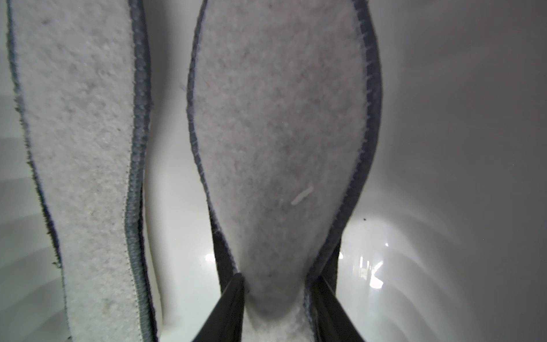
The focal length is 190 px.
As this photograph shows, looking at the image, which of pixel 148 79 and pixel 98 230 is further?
pixel 98 230

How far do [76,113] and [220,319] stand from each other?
0.112m

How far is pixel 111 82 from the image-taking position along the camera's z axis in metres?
0.089

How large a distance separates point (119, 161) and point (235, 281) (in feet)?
0.265

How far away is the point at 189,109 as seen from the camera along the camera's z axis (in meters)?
0.089

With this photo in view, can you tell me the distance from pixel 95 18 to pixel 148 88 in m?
0.031

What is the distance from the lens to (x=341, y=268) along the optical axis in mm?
117

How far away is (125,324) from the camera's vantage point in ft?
0.398

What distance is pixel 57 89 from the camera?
0.307 feet

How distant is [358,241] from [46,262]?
198 millimetres

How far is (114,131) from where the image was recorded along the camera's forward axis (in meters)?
0.095

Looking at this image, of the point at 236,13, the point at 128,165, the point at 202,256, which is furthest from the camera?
the point at 202,256

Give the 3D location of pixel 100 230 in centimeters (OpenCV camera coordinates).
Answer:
(-9.8, 3.2, 11.0)

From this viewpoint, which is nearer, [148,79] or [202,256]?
[148,79]

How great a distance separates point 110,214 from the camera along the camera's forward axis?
0.107 meters

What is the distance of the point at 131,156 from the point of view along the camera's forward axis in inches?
3.85

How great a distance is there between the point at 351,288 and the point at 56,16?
0.640 ft

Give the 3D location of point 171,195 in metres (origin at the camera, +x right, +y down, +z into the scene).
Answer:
(-0.059, 0.013, 0.111)

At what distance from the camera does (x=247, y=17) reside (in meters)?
0.074

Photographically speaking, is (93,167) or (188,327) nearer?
(93,167)

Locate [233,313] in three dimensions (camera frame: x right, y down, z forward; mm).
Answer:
(-15, 50, 73)

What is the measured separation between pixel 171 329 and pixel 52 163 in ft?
0.412

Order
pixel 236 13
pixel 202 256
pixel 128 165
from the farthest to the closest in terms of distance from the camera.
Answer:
pixel 202 256
pixel 128 165
pixel 236 13
